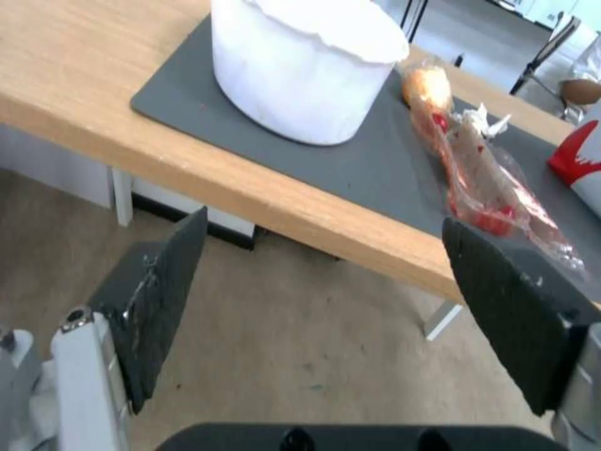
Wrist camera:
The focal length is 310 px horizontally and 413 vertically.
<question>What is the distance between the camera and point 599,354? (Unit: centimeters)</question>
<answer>about 6.7 cm</answer>
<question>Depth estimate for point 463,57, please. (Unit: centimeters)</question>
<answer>about 299.3 cm</answer>
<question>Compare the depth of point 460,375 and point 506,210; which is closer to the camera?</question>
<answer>point 506,210</answer>
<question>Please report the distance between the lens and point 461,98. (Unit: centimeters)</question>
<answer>about 63.9 cm</answer>
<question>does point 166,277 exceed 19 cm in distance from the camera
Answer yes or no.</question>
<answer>no</answer>
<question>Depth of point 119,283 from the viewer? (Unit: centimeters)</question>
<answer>about 8.4 cm</answer>
